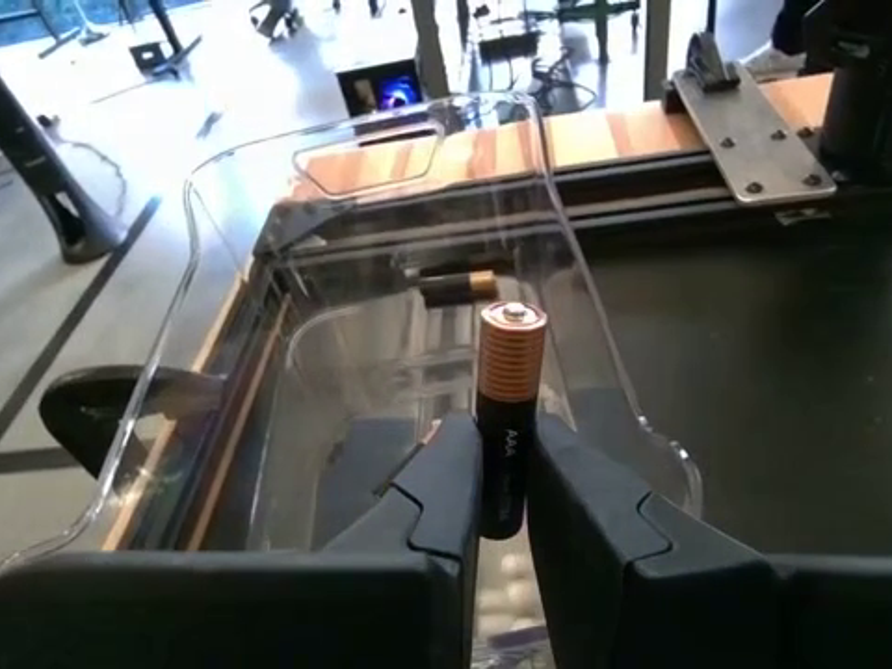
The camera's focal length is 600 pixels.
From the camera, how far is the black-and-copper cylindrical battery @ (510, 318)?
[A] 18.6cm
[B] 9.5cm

B

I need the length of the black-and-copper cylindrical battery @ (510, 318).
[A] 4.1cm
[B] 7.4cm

A

